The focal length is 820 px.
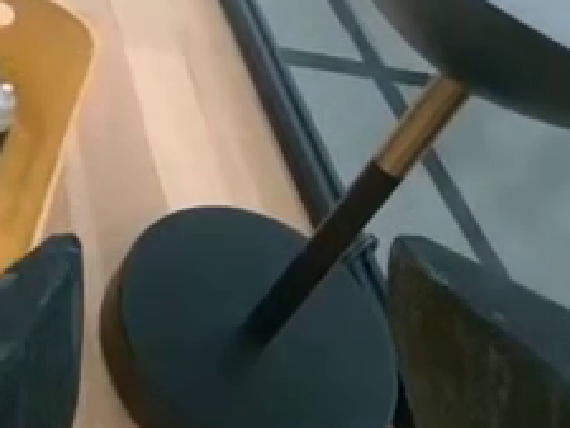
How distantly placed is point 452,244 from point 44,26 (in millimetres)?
1754

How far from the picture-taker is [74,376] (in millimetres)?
96

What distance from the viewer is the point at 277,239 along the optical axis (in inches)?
18.18

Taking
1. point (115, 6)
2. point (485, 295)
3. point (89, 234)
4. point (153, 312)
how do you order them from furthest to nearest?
point (115, 6)
point (89, 234)
point (153, 312)
point (485, 295)

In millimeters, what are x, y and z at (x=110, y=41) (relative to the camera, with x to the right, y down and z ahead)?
(-121, -119, 552)

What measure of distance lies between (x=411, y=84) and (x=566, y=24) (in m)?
2.402

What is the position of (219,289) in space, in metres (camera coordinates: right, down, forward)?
(-0.034, 0.038, 0.418)

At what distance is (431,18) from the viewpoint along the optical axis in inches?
9.22

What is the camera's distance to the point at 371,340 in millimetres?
447

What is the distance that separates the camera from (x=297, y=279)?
0.387m

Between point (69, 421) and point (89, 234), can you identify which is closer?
point (69, 421)

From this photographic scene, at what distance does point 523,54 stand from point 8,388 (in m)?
0.184

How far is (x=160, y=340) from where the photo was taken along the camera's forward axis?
1.254 ft

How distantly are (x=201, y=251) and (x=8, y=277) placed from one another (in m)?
0.345

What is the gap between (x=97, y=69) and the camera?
0.526 m

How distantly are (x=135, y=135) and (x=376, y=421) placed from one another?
21.8 centimetres

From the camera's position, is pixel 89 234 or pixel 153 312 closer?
pixel 153 312

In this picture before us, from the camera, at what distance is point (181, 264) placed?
1.371 feet

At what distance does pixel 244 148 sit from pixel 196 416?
0.225m

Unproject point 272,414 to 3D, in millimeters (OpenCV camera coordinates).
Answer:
(-8, 90, 385)

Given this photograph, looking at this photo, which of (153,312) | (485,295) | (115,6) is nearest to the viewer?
(485,295)

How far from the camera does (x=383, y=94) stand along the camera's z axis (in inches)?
96.75
